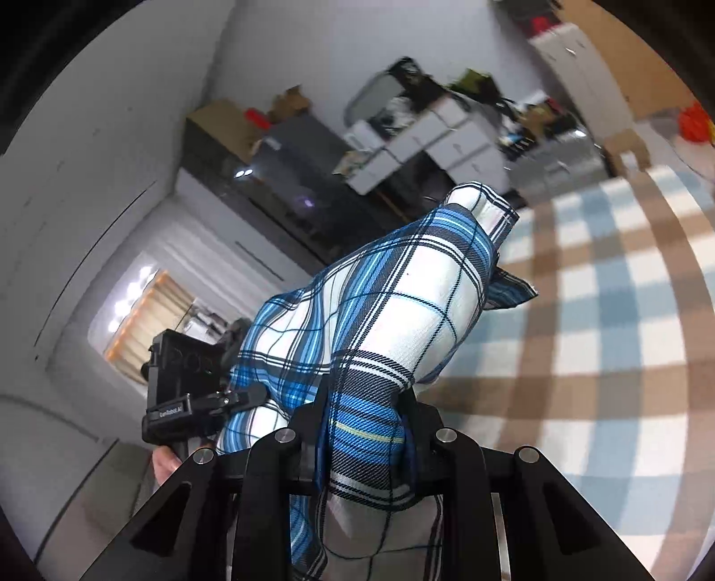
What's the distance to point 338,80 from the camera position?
Its depth is about 135.3 cm.
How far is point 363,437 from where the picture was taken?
The depth is 8.9 cm.
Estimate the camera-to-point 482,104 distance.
I'd estimate 107.8 cm.
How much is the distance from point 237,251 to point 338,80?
~182.3 cm
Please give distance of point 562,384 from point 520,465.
Around 29.6 cm, point to point.
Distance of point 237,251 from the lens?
The camera is 249.0 cm from point 237,251.
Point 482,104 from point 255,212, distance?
My estimate is 180.6 cm.
